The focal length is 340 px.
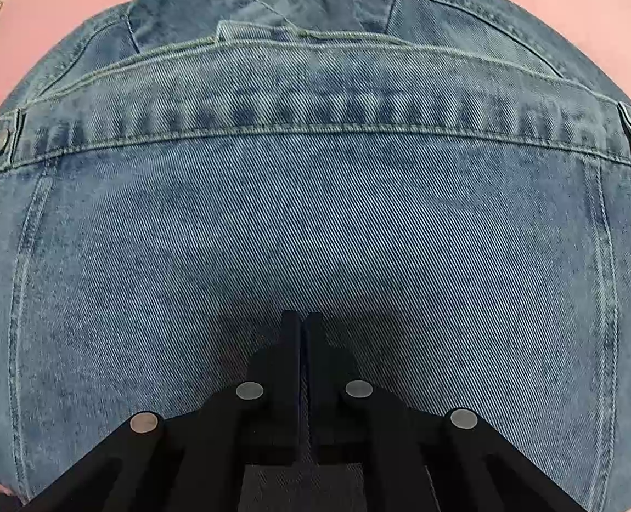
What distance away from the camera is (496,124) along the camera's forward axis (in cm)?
11.9

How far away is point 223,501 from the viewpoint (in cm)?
4.7

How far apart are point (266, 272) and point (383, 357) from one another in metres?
0.051

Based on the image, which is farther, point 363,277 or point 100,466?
point 363,277

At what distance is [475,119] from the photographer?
11.9cm

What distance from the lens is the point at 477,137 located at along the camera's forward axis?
119mm

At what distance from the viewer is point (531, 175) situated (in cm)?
11.8

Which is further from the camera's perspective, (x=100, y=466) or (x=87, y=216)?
(x=87, y=216)

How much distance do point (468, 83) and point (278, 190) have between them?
0.301 ft

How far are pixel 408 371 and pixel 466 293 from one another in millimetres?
35

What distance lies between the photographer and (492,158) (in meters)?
0.119

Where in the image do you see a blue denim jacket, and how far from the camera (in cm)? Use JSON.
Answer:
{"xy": [313, 206], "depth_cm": 11.9}

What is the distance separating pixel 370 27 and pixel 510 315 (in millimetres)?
142

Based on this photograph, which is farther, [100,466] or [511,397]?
[511,397]

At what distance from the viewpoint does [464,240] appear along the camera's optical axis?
0.116 m

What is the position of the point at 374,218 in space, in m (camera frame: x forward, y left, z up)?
(0.117, -0.021, 0.013)

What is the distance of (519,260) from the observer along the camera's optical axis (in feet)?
0.375

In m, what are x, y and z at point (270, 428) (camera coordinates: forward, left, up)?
(0.069, 0.010, -0.039)
